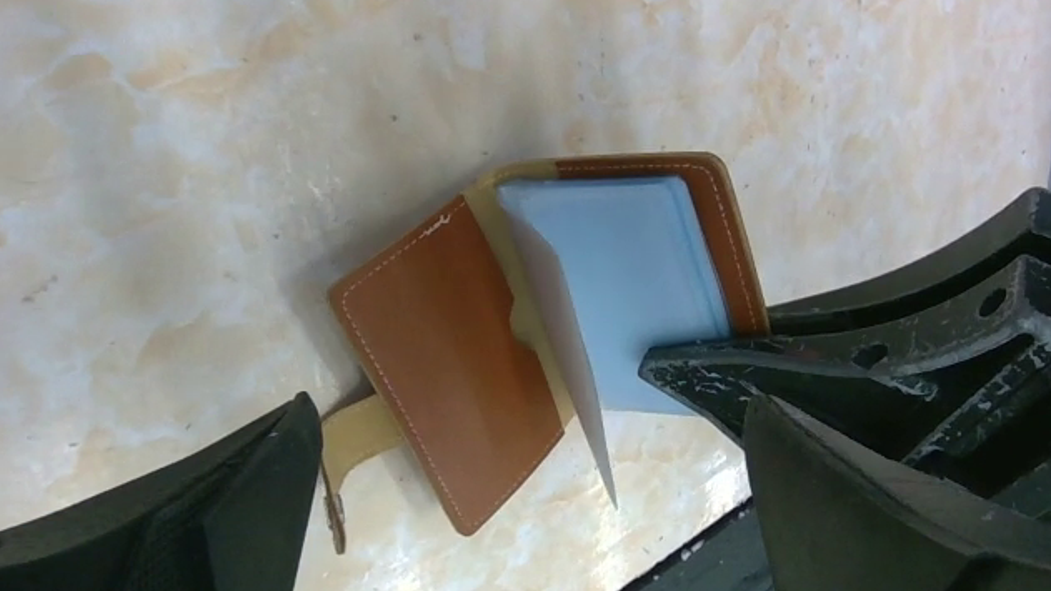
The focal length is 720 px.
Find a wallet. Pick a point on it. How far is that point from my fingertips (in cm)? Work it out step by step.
Where the fingertips would meet: at (531, 415), depth ≈ 14.9 cm
Wallet: at (580, 263), depth ≈ 23.2 cm
Ahead = object depth - fingertip depth = 23.2 - 14.9 = 8.3 cm
Right of the fingertips ≈ 1.6 cm
Down from the fingertips ≈ -3.8 cm
Straight-line distance = sqrt(ahead^2 + right^2 + down^2) = sqrt(8.3^2 + 1.6^2 + (-3.8)^2) = 9.3 cm
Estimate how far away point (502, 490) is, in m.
0.26
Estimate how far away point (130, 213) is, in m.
0.18
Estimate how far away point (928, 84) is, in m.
0.43
